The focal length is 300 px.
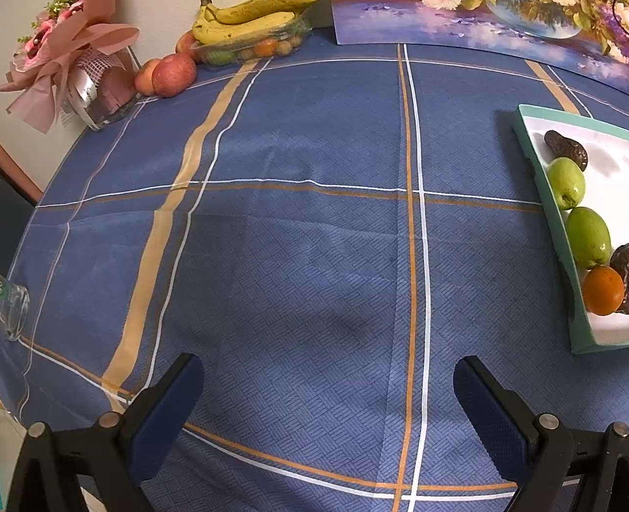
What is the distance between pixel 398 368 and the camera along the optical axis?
6.60 inches

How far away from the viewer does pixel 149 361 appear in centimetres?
20.1

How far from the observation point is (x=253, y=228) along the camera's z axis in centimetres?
23.6

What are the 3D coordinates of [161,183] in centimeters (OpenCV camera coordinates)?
(-16.6, -8.0, 29.1)

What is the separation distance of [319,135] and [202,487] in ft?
1.00

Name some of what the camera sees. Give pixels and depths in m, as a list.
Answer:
- blue plaid tablecloth [302, 236]: 0.224 m

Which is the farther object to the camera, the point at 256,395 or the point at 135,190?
the point at 135,190

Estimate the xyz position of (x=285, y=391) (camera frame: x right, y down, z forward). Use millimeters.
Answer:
(-19, 84, 174)

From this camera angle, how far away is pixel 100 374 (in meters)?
0.20

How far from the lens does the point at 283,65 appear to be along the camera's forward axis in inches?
14.24

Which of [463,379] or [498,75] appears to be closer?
[463,379]

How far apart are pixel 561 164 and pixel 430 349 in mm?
177

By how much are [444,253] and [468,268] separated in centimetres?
2.0

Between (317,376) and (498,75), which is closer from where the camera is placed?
(317,376)

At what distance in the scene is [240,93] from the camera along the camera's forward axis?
13.50 inches

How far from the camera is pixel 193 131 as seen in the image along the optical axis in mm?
323

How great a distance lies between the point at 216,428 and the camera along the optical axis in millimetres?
168

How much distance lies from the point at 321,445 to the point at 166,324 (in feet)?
0.48
